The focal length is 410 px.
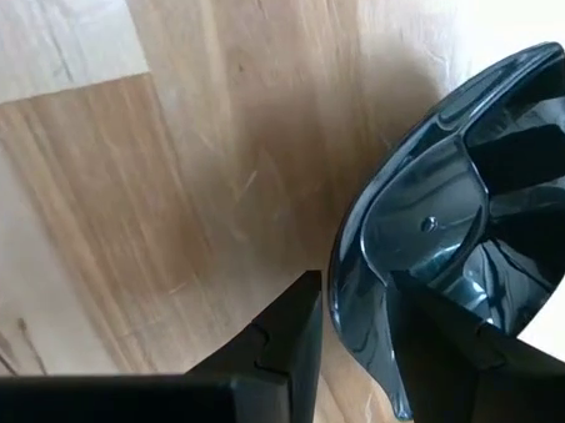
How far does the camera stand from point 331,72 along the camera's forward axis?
0.336ft

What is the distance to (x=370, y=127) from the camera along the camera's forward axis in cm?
11.1

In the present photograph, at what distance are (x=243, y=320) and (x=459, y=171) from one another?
0.235 ft

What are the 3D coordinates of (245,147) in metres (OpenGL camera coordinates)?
(-0.009, 0.016, -0.101)

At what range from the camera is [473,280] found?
112mm

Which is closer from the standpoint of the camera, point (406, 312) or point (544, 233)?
point (406, 312)

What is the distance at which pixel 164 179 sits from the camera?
97 mm

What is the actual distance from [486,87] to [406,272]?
0.05m

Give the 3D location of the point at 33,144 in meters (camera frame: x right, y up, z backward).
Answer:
(-0.049, 0.013, -0.086)

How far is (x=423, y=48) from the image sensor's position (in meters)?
0.11

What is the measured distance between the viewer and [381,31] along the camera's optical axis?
104mm

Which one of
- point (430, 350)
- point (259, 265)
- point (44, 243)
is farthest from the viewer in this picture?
point (259, 265)

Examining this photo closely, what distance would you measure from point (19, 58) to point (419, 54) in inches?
3.64

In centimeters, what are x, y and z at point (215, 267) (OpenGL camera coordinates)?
(-1.7, -1.5, -10.8)

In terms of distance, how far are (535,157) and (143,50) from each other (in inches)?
3.87

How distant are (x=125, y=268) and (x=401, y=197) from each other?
6.9 cm

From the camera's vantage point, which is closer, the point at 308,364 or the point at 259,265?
the point at 308,364

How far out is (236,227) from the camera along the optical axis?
0.11 meters

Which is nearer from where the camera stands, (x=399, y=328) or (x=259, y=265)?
(x=399, y=328)

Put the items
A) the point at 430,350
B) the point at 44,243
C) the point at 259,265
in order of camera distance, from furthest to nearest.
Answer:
1. the point at 259,265
2. the point at 44,243
3. the point at 430,350

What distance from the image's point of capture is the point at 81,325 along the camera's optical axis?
10.1 cm

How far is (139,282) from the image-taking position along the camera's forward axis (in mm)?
103
